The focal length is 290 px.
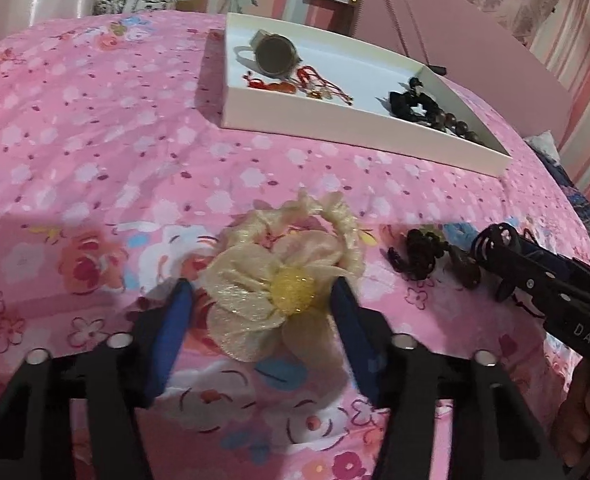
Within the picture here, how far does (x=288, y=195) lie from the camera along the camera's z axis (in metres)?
0.17

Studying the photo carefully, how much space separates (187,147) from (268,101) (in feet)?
0.20

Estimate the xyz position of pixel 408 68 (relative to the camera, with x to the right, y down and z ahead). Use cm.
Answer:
(19.6, -27.4, 40.4)

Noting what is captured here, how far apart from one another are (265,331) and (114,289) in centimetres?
6.6

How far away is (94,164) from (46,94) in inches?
4.26

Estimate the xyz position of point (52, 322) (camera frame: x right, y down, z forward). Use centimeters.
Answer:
(-9.8, 3.8, 8.8)

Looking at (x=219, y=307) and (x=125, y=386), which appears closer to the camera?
(x=125, y=386)

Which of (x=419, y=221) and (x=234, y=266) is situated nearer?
(x=234, y=266)

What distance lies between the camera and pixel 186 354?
0.340 feet

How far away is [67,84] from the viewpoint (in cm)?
16.7

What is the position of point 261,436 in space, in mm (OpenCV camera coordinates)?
(-10, 75, 94)

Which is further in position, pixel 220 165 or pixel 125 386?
pixel 220 165

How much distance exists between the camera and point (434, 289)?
163 mm

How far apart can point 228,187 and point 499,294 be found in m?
0.20

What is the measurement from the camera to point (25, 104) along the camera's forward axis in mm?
138

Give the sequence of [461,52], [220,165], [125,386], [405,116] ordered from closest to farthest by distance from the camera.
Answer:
[125,386], [220,165], [405,116], [461,52]

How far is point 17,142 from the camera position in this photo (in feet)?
0.40

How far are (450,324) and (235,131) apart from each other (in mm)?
188

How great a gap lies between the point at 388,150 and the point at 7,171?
28.6 centimetres

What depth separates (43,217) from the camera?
111mm

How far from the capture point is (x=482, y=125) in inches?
12.31

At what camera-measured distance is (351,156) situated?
8.55 inches

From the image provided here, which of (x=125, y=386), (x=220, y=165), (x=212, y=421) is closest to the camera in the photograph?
(x=125, y=386)
